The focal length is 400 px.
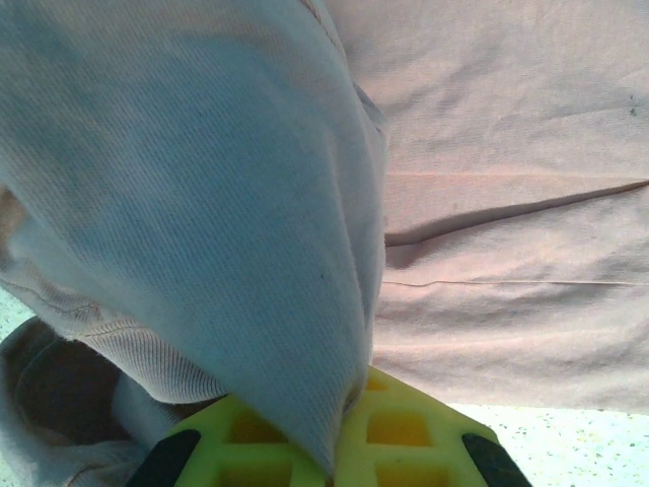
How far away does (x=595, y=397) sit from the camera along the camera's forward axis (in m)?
0.24

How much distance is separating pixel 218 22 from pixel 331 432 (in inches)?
3.17

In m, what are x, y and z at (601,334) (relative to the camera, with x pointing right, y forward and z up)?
(0.161, 0.226, -0.053)

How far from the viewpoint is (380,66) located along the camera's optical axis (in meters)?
0.20

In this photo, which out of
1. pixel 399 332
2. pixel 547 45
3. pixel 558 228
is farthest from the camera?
pixel 399 332

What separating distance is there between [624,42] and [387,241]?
149 mm

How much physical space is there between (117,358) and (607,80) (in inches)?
9.28

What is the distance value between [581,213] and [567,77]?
70 mm

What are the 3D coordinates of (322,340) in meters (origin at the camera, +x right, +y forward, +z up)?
(0.000, 0.065, -0.016)

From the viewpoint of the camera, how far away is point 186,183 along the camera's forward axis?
6.8 centimetres

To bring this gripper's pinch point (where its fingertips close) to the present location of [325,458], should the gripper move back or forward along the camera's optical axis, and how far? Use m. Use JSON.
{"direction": "back", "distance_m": 0.034}

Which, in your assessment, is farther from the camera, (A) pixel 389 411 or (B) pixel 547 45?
(B) pixel 547 45

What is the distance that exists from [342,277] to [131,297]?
1.44 inches

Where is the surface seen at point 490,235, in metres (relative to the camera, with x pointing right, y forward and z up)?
(0.092, 0.219, 0.004)

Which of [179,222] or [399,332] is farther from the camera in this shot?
[399,332]

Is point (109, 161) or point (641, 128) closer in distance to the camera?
point (109, 161)

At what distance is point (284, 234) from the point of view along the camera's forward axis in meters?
0.07

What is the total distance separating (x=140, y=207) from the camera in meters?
0.07

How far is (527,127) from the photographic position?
20.1cm

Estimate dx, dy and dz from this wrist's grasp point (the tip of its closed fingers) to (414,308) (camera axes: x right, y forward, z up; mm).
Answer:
(53, 145, -5)

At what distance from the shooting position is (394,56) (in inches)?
7.87

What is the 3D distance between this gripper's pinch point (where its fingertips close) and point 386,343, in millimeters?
161

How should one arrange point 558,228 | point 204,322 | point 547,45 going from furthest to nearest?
point 558,228, point 547,45, point 204,322

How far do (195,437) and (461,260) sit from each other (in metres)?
0.19

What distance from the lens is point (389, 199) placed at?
0.729 ft

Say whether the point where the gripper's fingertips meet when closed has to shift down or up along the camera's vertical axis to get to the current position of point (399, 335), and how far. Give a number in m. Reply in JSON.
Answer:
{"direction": "down", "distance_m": 0.023}

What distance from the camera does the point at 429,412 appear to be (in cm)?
6.9
